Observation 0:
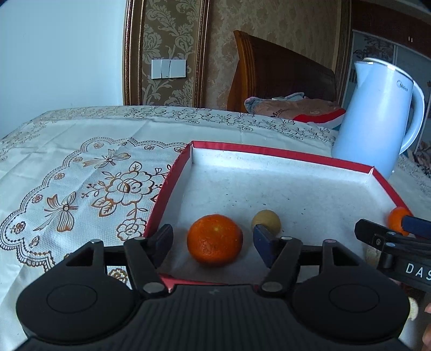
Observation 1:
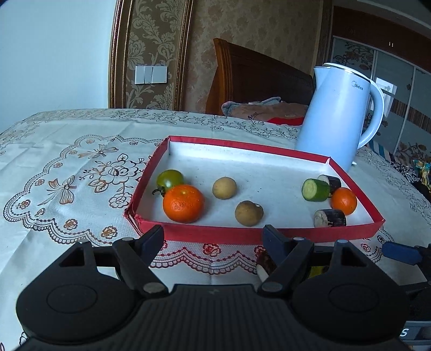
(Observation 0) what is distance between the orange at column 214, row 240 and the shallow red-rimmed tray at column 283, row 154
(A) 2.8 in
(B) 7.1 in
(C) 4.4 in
(B)

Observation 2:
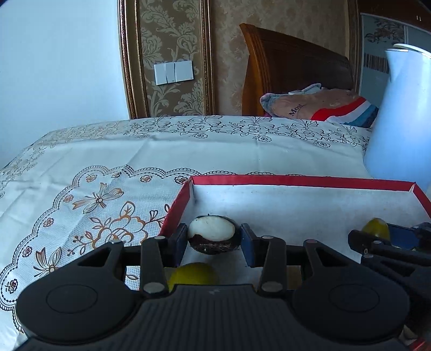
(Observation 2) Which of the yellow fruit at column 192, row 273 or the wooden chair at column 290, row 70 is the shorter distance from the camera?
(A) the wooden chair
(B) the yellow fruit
(B)

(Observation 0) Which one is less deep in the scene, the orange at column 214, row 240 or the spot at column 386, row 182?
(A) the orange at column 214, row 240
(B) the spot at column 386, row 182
(A)

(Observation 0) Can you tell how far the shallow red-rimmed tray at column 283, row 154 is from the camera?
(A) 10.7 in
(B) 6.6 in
(A)

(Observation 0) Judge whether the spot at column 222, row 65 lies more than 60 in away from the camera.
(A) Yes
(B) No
(B)

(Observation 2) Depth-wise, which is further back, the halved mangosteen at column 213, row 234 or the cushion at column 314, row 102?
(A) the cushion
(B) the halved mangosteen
(A)

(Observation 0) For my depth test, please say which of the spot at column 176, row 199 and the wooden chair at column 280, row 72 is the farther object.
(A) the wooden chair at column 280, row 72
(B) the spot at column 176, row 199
(A)

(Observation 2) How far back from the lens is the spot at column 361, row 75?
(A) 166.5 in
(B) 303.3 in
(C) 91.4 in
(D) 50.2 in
(C)

